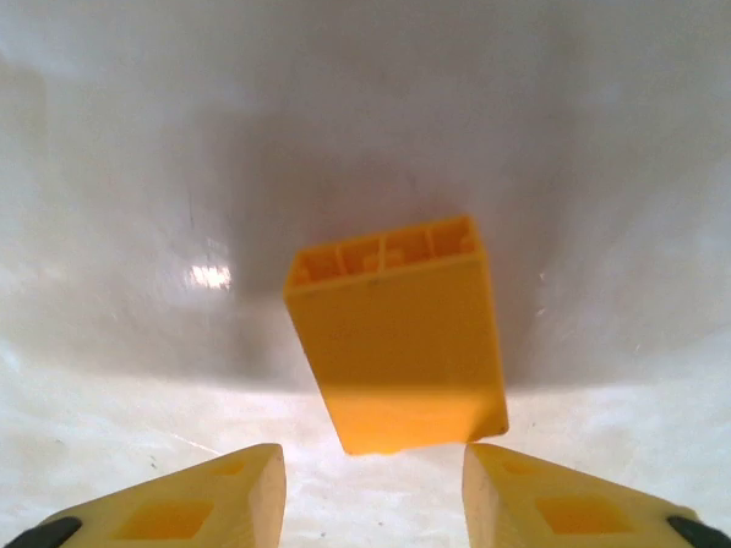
Of the pair pixel column 501, row 18 and pixel column 565, row 288, the one farther out is pixel column 565, row 288.
Of the pair pixel column 178, row 371 and the pale marbled tabletop near column 101, row 170, the one farther out is pixel column 178, row 371.
Of the pair pixel column 45, row 400 and pixel column 327, row 92, the one farther out is pixel column 45, row 400.
The distance from the camera to pixel column 261, row 317 is 9.5 cm.
The photo places pixel column 579, row 438 at a depth of 10.9 cm.
The distance from pixel column 178, row 371 to the pale marbled tabletop near column 101, row 170 is 4.4 cm.
